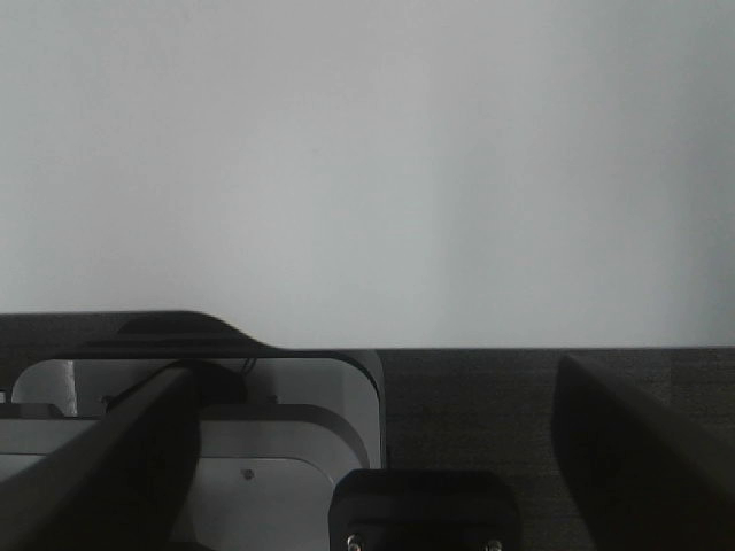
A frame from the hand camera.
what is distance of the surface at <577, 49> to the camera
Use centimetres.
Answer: Roughly 29.2 cm.
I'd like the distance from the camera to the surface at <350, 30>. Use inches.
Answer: Roughly 11.9 in.
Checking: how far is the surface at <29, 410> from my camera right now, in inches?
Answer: Roughly 26.2 in.
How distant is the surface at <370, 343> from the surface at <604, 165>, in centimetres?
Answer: Roughly 15.5 cm.
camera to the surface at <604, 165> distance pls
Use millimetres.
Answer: Roughly 297 mm.
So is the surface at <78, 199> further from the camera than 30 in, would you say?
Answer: No.
